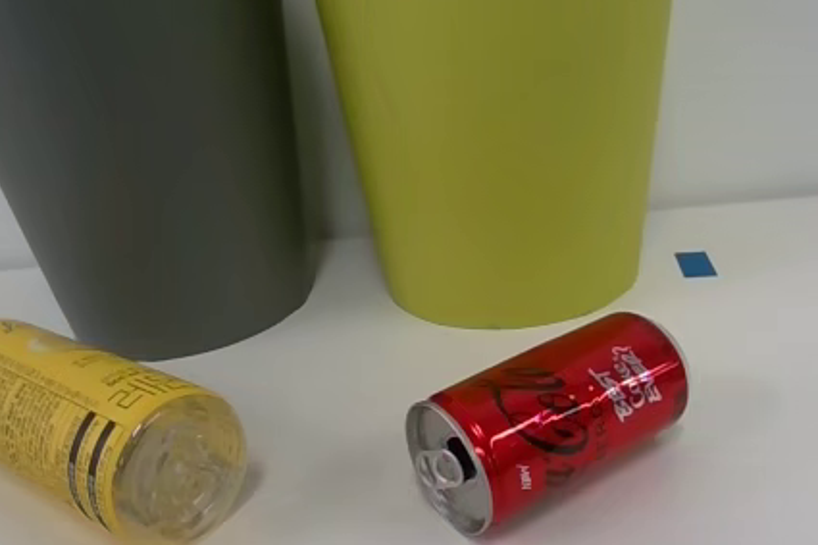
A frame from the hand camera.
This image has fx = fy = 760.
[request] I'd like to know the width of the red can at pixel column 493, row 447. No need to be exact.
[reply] My estimate is 5 centimetres.
